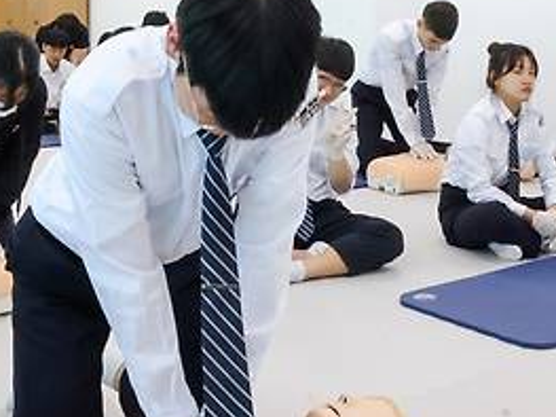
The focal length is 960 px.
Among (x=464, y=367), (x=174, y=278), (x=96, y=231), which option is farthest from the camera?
(x=464, y=367)

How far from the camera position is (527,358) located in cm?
272

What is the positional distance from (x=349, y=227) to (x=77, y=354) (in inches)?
75.0

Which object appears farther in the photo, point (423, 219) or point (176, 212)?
point (423, 219)

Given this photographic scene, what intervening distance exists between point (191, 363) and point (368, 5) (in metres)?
5.07

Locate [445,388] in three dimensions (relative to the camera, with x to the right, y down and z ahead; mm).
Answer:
(432, 464, 2516)

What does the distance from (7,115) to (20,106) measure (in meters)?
0.04

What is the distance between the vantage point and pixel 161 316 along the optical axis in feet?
5.10

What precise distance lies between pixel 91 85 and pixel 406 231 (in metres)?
2.95

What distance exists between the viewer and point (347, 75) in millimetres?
3252

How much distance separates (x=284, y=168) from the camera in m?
1.57

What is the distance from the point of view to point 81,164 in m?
1.51

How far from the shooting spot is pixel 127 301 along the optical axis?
5.01 feet

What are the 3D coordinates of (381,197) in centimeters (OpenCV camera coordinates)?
(54, -6, 506)

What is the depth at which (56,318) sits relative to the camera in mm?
1798

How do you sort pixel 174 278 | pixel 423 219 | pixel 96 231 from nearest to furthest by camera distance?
pixel 96 231
pixel 174 278
pixel 423 219

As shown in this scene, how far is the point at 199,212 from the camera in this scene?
1.63 meters

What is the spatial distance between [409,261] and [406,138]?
1501 mm

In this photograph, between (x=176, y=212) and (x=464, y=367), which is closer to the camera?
(x=176, y=212)

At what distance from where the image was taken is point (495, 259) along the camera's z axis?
3.80 metres

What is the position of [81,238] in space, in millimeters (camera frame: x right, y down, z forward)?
(-324, 48, 1591)

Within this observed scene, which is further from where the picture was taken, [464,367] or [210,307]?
[464,367]

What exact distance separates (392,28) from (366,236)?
182cm
